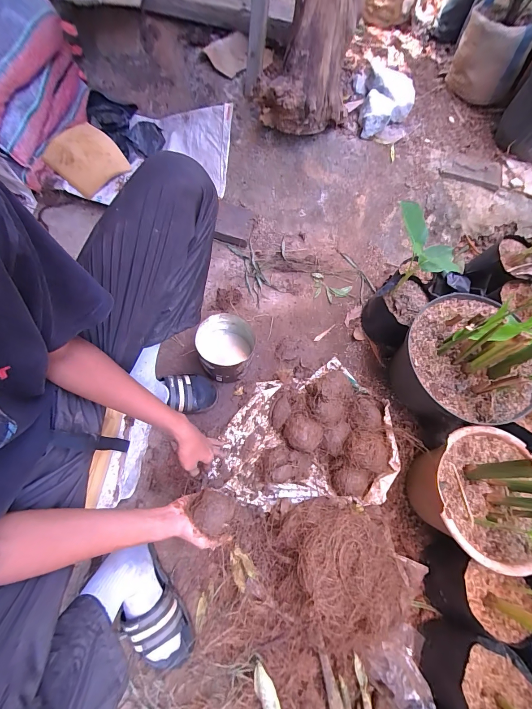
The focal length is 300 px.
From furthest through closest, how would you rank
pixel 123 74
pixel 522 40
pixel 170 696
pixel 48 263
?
pixel 123 74 → pixel 522 40 → pixel 170 696 → pixel 48 263

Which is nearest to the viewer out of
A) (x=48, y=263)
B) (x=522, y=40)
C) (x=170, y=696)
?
(x=48, y=263)

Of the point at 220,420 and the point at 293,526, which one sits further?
the point at 220,420

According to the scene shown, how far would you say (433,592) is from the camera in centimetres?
68.0

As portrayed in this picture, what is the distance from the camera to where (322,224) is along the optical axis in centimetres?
106.4

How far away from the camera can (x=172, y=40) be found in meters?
1.02

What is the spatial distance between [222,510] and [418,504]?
532 mm

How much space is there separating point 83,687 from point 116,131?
1.43 metres

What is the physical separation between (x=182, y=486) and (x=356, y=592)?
43.7cm

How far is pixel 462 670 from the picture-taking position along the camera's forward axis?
0.57 m

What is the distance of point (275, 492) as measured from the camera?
75.6 cm

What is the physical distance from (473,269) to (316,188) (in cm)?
58.7

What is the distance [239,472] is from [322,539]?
25.3cm

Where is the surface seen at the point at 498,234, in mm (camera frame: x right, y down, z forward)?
(809, -418, 1056)

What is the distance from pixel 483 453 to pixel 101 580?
83.0 cm

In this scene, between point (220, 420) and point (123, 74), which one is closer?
point (220, 420)

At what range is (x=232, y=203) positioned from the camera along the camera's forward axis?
1.05m

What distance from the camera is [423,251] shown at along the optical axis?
70.7 centimetres

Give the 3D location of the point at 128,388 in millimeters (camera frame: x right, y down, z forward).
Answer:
(-225, 57, 487)

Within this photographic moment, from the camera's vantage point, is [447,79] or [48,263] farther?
[447,79]

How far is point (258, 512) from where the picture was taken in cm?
73.0

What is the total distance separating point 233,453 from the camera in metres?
0.79

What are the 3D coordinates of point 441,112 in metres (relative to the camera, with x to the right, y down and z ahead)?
(0.631, -0.869, 1.089)
